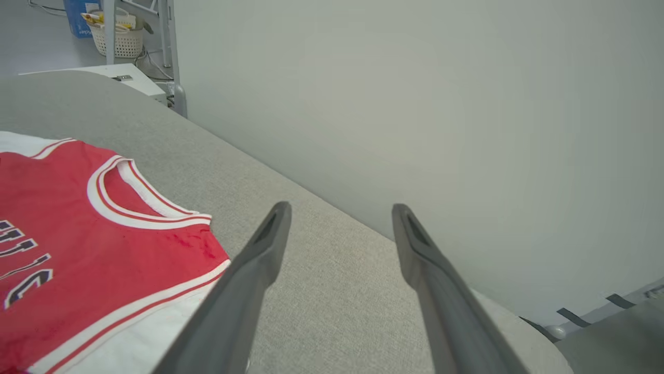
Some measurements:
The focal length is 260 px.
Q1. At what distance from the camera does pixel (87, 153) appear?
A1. 329 mm

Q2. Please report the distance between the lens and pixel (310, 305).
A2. 286 mm

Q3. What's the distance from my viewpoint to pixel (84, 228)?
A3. 258 mm

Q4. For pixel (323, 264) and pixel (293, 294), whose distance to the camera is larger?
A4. pixel (323, 264)

